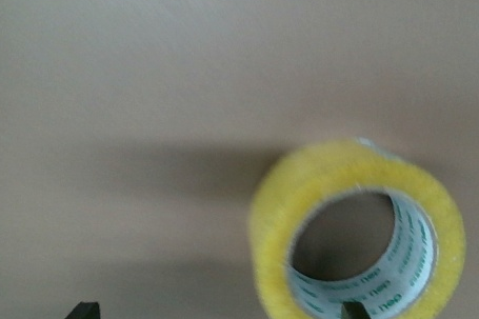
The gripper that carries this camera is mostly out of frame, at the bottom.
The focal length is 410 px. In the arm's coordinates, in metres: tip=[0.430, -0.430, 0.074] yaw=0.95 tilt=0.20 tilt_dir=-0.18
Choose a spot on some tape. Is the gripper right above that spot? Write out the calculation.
Tape: pixel (411, 281)
Going straight down, the gripper lands at: (218, 232)
Error right in the picture: about 0.098 m
Error up in the picture: about -0.016 m
Picture right, in the arm's axes = (cos(yaw), sin(yaw)) = (cos(0.95), sin(0.95)) = (0.582, 0.813)
Picture up, in the arm's axes = (-sin(yaw), cos(yaw)) = (-0.813, 0.582)
Move = error right * picture right + error up * picture up = 0.098 * (0.582, 0.813) + (-0.016) * (-0.813, 0.582) = (0.070, 0.070) m
Target = tip + move = (0.430, -0.430) + (0.070, 0.070) = (0.500, -0.360) m
Distance to move = sqrt(0.070^2 + 0.070^2) = 0.099 m
Lined up (within 0.02 m)? 0.099 >= 0.02, so no
